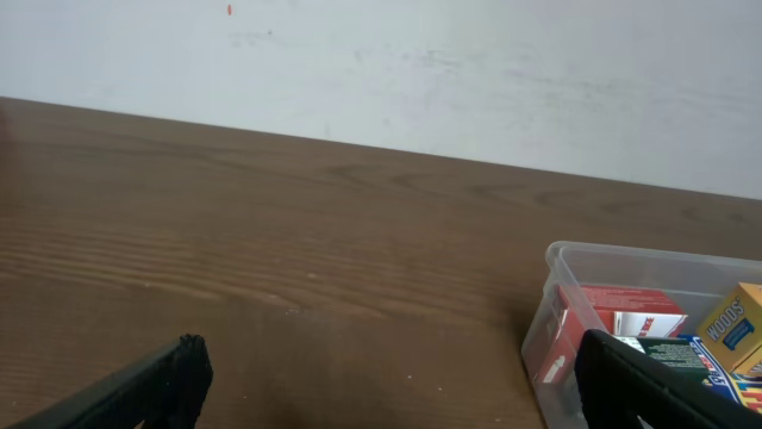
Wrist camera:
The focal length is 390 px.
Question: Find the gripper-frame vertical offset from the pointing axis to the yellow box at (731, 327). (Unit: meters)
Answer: down: 0.127 metres

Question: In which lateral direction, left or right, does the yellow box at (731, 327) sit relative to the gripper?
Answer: right

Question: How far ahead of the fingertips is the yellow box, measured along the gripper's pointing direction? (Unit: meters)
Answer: about 0.149 metres

